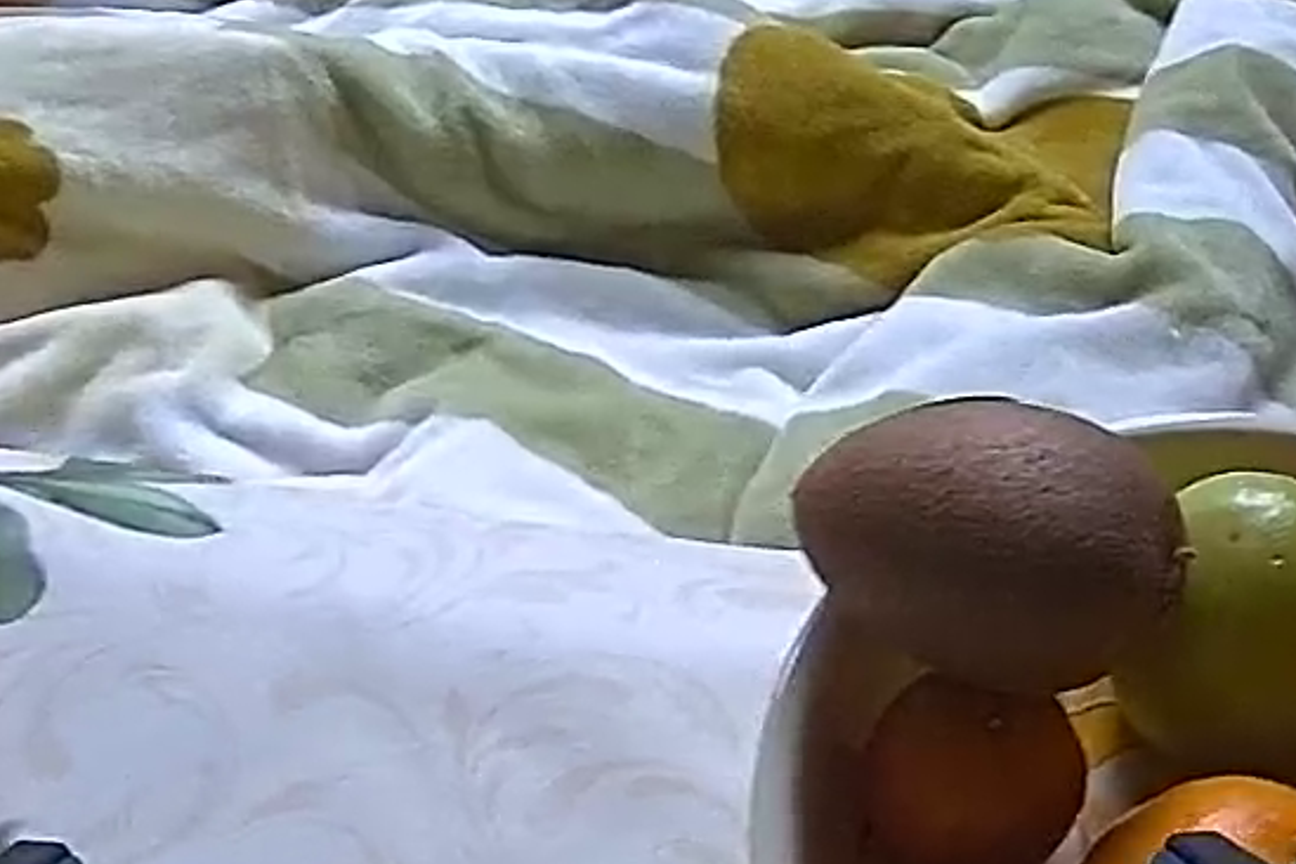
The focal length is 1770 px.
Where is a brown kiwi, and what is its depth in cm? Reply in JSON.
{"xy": [999, 544], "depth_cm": 25.5}
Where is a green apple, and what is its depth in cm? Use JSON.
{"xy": [1264, 671], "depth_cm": 27.3}
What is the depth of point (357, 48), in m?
0.69
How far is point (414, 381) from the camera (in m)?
0.63
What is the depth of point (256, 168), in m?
0.67
